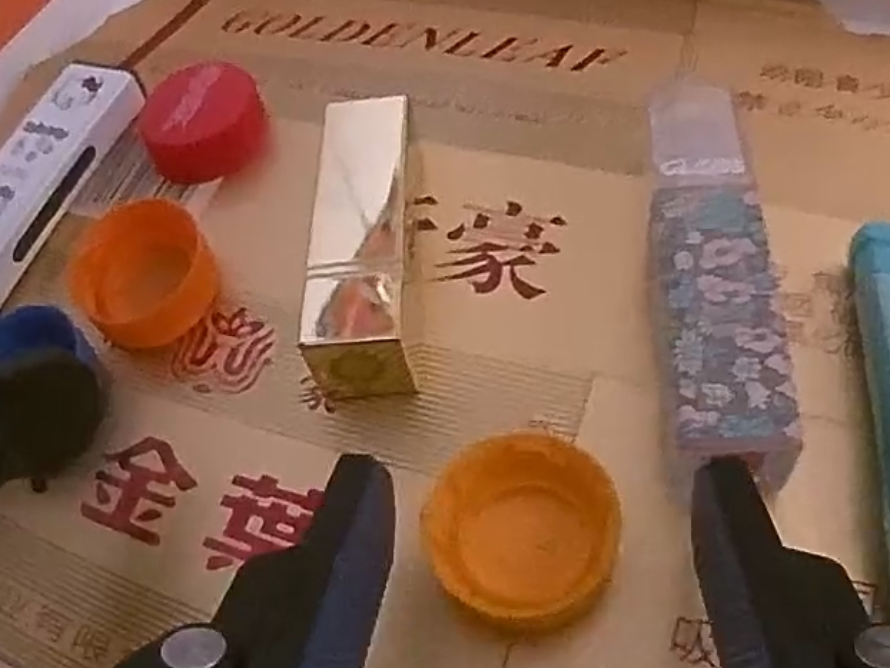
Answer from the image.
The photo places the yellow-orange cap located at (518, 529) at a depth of 13.3 centimetres.
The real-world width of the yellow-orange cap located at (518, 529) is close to 3.1 centimetres.
